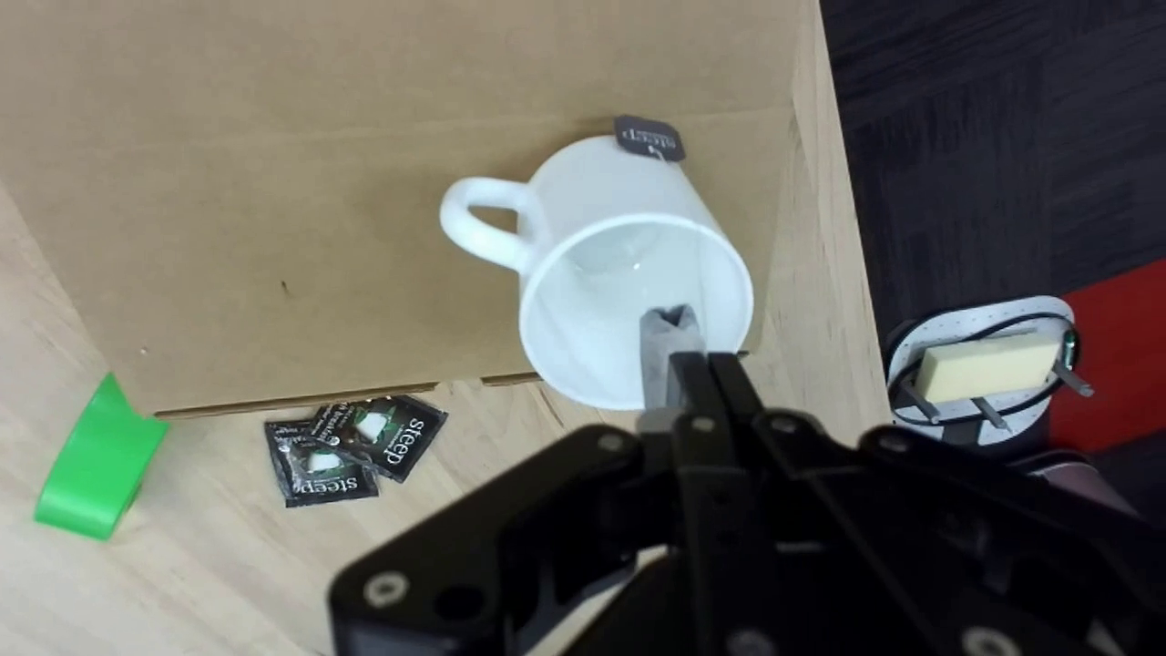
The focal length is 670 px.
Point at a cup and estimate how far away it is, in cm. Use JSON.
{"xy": [617, 249], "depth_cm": 28.5}
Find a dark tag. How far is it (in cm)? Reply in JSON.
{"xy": [649, 138], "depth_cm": 26.3}
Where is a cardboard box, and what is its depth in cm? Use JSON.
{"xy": [240, 138], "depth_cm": 26.3}
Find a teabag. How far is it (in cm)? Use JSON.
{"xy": [317, 479], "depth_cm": 47.0}
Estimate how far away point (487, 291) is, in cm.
31.5
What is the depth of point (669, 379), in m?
0.167
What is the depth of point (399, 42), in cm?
25.0
